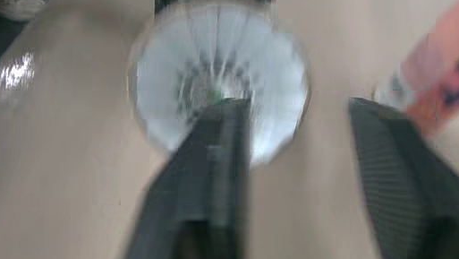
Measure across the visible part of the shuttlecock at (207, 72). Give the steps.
Actual size ≈ 7.1 cm
Endpoints: (132, 60), (309, 90)
Size in the image = √((309 - 132)² + (90 - 60)²) = 180 px
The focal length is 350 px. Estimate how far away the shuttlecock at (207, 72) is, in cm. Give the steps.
Distance = focal length × actual size / size in the image = 350 × 7.1 / 180 = 13.8 cm
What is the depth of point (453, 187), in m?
0.06
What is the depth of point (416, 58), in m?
0.29
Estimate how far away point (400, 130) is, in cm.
7.5
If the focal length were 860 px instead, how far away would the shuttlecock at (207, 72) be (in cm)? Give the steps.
Distance = focal length × actual size / size in the image = 860 × 7.1 / 180 = 33.9 cm
